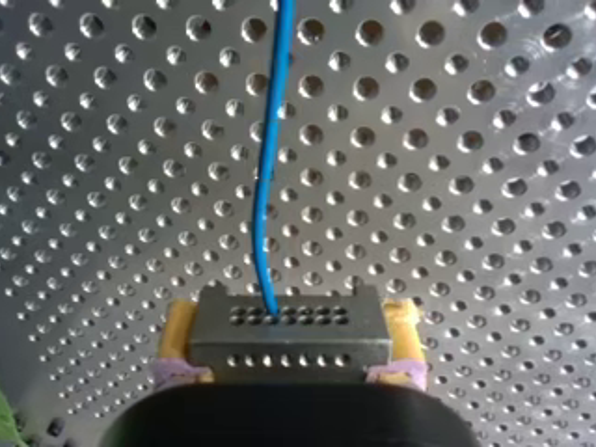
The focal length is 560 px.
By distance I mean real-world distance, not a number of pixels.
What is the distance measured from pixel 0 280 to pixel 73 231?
65 millimetres

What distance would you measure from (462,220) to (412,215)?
0.02 metres

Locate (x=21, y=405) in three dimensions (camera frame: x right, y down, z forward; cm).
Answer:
(-19.5, 12.8, 38.8)

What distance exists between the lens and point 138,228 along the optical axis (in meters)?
0.27

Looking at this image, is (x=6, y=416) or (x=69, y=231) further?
(x=6, y=416)

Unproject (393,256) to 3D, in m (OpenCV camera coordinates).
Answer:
(0.044, 0.015, 0.258)

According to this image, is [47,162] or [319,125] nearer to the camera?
[319,125]

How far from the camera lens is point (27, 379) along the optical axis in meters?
0.36

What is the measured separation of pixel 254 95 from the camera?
21.2 cm

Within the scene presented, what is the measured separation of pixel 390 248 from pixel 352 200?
1.23 inches

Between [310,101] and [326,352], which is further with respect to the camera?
[310,101]

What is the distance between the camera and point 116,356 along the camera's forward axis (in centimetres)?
33.7

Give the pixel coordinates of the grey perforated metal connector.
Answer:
[287, 315]

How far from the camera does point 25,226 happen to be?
0.900ft

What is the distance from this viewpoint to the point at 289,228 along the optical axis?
257 millimetres

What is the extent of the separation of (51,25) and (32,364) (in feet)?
0.76

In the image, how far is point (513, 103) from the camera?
0.664ft

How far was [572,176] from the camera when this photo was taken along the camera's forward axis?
21.8 centimetres
